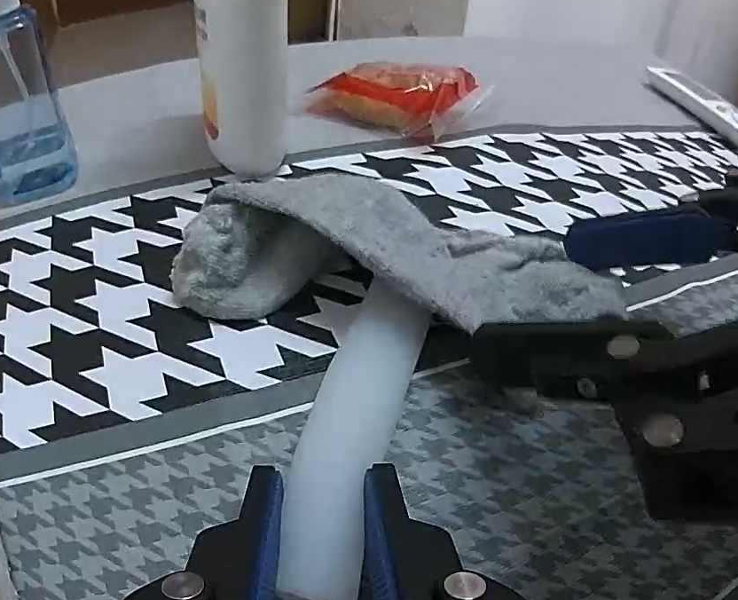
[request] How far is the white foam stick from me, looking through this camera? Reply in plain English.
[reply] Close to 14.2cm.
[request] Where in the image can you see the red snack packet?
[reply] (392, 84)
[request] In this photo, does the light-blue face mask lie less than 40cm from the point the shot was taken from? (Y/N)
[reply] I don't see a light-blue face mask.
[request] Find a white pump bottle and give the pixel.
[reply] (240, 15)
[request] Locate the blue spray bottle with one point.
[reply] (14, 97)
